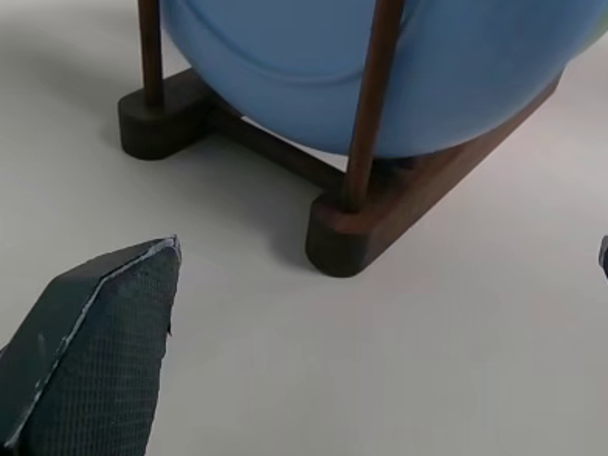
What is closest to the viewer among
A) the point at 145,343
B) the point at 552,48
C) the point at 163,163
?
the point at 145,343

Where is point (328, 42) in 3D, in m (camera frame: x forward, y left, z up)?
(0.185, -0.007, 0.056)

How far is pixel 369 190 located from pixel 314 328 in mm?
54

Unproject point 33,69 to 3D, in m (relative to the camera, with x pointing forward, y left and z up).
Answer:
(0.284, 0.123, 0.073)

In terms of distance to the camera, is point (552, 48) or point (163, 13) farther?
point (163, 13)

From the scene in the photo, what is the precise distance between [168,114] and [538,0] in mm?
144

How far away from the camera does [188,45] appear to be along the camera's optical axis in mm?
226

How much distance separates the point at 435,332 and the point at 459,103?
7.0cm

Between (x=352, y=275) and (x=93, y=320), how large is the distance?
139mm

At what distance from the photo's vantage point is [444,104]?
18.0 cm

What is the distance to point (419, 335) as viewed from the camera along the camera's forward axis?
18.7 centimetres

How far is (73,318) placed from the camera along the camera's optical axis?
0.228ft

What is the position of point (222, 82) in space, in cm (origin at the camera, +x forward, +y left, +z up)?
(22.6, 3.0, 5.3)

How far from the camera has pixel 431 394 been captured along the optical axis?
0.17 meters

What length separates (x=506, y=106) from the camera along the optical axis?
0.596 ft

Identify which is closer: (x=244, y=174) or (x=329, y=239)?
(x=329, y=239)

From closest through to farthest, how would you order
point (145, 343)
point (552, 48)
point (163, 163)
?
point (145, 343) < point (552, 48) < point (163, 163)

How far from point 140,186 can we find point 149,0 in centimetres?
6.6

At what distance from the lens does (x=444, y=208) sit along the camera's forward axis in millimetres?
240

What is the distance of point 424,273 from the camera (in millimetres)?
210

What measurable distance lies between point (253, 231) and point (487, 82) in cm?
9.4

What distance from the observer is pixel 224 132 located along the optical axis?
255 mm
